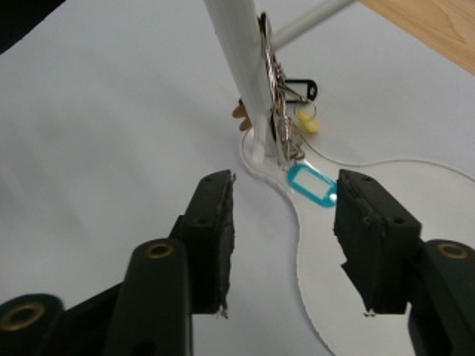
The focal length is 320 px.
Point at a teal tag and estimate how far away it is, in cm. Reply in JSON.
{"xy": [310, 184], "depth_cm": 26.8}
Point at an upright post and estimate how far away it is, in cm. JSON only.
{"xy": [241, 60], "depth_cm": 16.2}
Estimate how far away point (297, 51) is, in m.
0.321
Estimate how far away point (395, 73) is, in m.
0.296
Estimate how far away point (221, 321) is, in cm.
26.0
